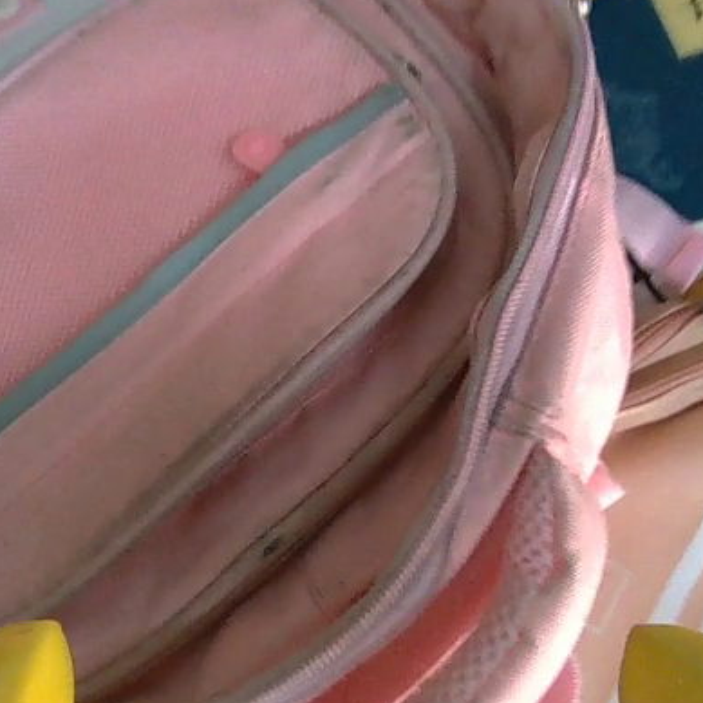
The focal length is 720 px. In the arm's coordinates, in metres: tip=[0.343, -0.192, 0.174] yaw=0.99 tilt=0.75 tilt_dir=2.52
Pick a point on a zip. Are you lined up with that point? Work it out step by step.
Zip: pixel (391, 608)
Spot straight below the gripper: (329, 640)
Gap right in the picture ≈ 0.013 m
Gap up in the picture ≈ 0.007 m
Picture right, in the arm's axes = (cos(yaw), sin(yaw)) = (cos(0.99), sin(0.99)) = (0.549, 0.836)
Picture up, in the arm's axes = (-sin(yaw), cos(yaw)) = (-0.836, 0.549)
Move = gap right × picture right + gap up × picture up = 0.013 × (0.549, 0.836) + 0.007 × (-0.836, 0.549) = (0.001, 0.015) m
New position = tip + move = (0.343, -0.192) + (0.001, 0.015) = (0.344, -0.177) m
Distance to move = √(0.001² + 0.015²) = 0.015 m
Lined up (within 0.02 m)? 0.015 < 0.02, so yes
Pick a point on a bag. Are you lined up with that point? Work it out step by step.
Bag: pixel (194, 295)
Spot straight below the gripper: (329, 640)
Gap right in the picture ≈ -0.038 m
Gap up in the picture ≈ 0.091 m
Picture right, in the arm's axes = (cos(yaw), sin(yaw)) = (cos(0.99), sin(0.99)) = (0.549, 0.836)
Picture up, in the arm's axes = (-sin(yaw), cos(yaw)) = (-0.836, 0.549)
Move = gap right × picture right + gap up × picture up = -0.038 × (0.549, 0.836) + 0.091 × (-0.836, 0.549) = (-0.097, 0.018) m
New position = tip + move = (0.343, -0.192) + (-0.097, 0.018) = (0.246, -0.174) m
Distance to move = √((-0.097)² + 0.018²) = 0.099 m
Lined up (within 0.02 m)? 0.099 ≥ 0.02, so no
